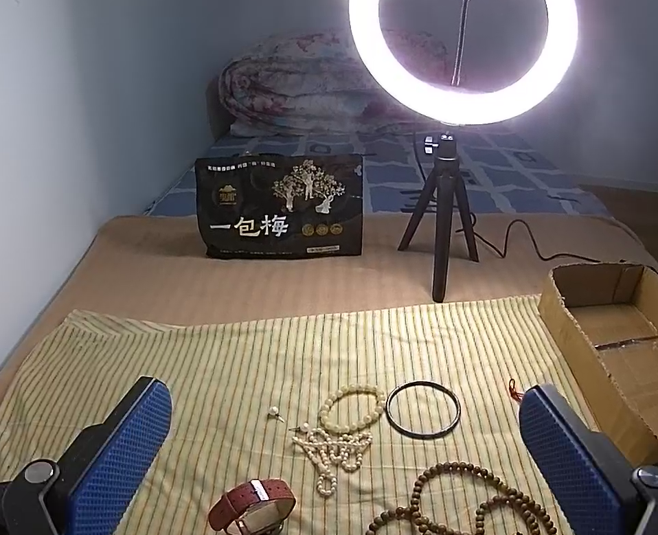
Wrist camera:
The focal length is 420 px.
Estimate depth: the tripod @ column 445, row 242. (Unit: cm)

51.8

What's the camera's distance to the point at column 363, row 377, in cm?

41.3

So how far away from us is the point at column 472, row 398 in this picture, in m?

0.379

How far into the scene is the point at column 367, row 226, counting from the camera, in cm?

69.5

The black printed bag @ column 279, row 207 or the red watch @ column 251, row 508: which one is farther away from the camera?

black printed bag

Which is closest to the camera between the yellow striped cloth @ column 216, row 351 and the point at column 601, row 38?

yellow striped cloth @ column 216, row 351

